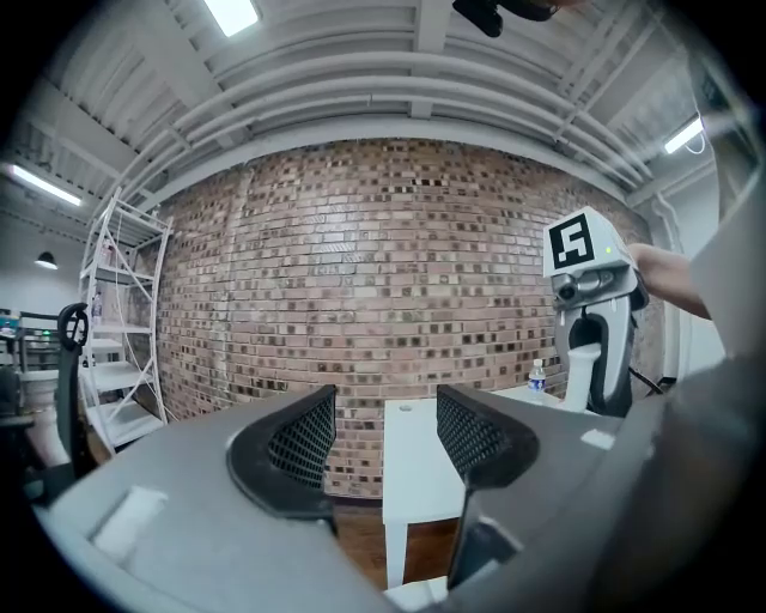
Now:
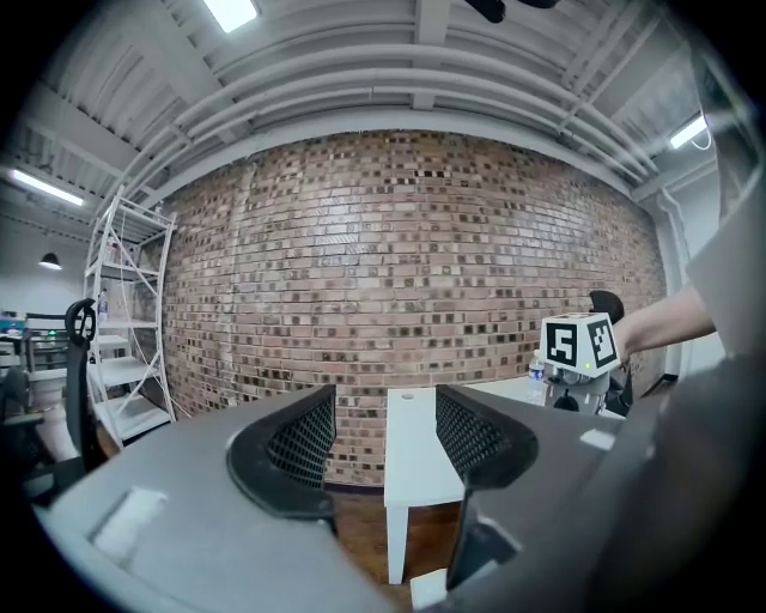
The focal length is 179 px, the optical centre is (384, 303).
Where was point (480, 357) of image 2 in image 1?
[479, 367]
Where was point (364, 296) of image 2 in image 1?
[361, 305]
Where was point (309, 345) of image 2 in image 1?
[304, 355]
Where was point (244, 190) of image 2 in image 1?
[241, 197]
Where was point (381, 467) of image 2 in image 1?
[378, 479]
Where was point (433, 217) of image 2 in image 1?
[431, 225]
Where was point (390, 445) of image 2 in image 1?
[387, 457]
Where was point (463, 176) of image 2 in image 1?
[461, 185]
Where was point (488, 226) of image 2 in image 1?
[486, 235]
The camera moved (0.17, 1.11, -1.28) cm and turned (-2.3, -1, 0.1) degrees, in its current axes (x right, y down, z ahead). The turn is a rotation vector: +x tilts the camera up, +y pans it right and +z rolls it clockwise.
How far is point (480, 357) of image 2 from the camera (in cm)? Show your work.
Same point in image 1: (479, 367)
Lens distortion: too large to triangulate
Depth by eye ≈ 83.6 cm
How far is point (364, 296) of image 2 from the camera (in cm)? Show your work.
Same point in image 1: (361, 305)
Lens distortion: small
With the camera's turn undone = (361, 305) rotated by (2.3, 1, -0.1) degrees = (364, 298)
Disparity in y = 298 - 296 = 2 px, too small to triangulate
Depth by eye ≈ 87.0 cm
